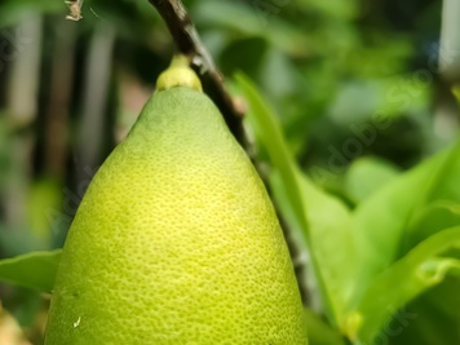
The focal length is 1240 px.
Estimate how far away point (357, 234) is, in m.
0.278
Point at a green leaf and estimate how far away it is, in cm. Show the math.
Position in the image: (310, 211)
Edges: (240, 74), (349, 301)
Apparent size = sqrt((349 - 240)^2 + (301 - 74)^2) = 252 px
Actual size: about 5.4 cm
Distance from the camera = focal length * actual size / apparent size = 1240 * 5.4 / 252 = 26.6 cm
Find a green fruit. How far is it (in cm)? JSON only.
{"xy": [177, 315], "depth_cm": 20.7}
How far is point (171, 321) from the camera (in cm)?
20.7
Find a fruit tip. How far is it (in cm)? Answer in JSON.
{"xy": [178, 75], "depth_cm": 22.7}
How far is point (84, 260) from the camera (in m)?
0.213
